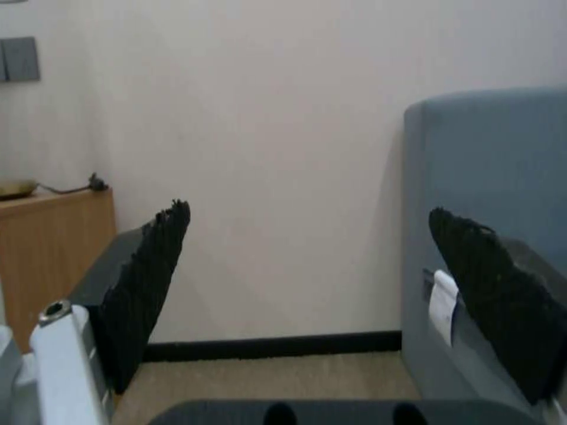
Question: does the surface at <392, 357> sit closer to the lens than the surface at <468, 101> does
Yes or no?
Answer: No

Question: Depth estimate for the surface at <529, 19>, please. Measure in millimetres. Just the number.
Answer: 810

Question: Calculate the distance from the surface at <326, 149> to the surface at <462, 62>. Measure in millimetres. Just the number.
Answer: 431

Question: distance from camera to the surface at <326, 149>? Measure in millimetres. Just the number.
Answer: 853

Question: 2000 mm — is the surface at <200, 115> closer than that to the camera? Yes or no?
Answer: Yes

Question: Find the distance between the surface at <462, 62> and the camera. Measure in millimetres. Just the number.
Answer: 824

Question: Camera distance of the surface at <326, 313>? Measure in millimetres. Just the number.
Answer: 906

